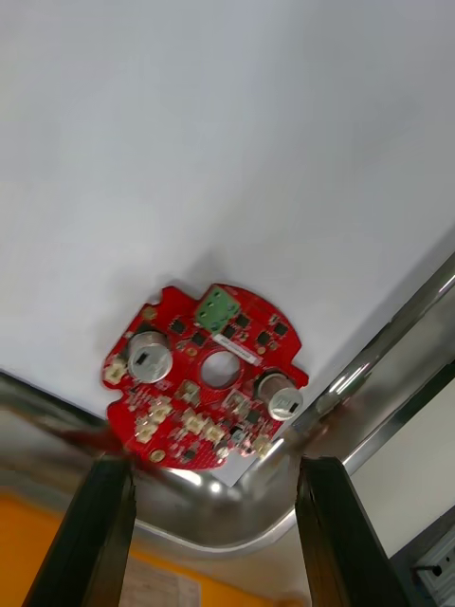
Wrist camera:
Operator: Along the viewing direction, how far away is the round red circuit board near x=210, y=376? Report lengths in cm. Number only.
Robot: 17.1
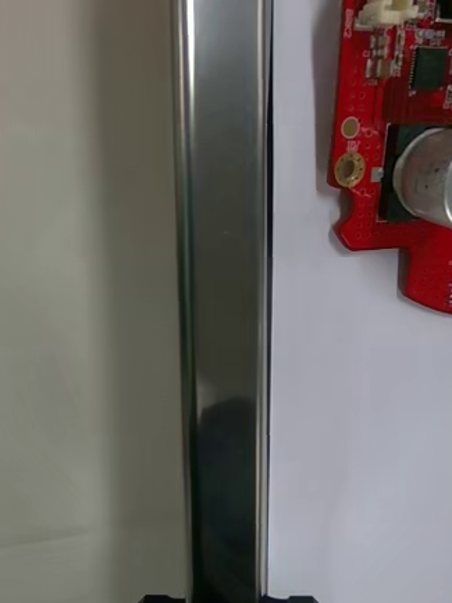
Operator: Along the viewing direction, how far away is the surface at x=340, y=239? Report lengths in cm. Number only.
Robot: 12.5
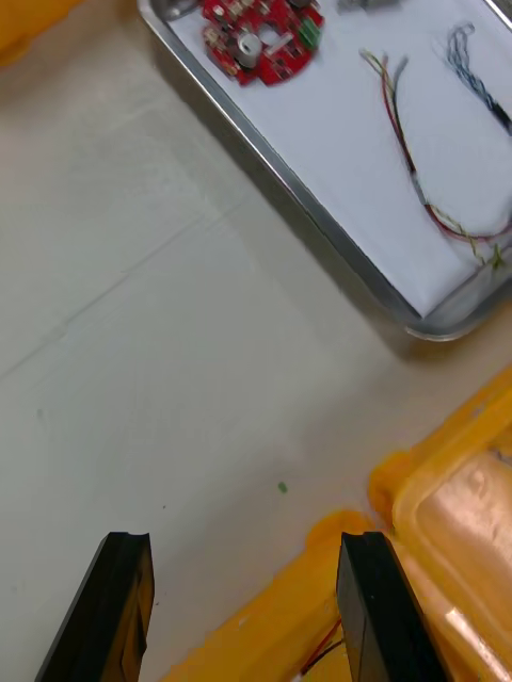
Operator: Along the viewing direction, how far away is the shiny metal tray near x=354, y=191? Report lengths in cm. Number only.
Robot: 32.1
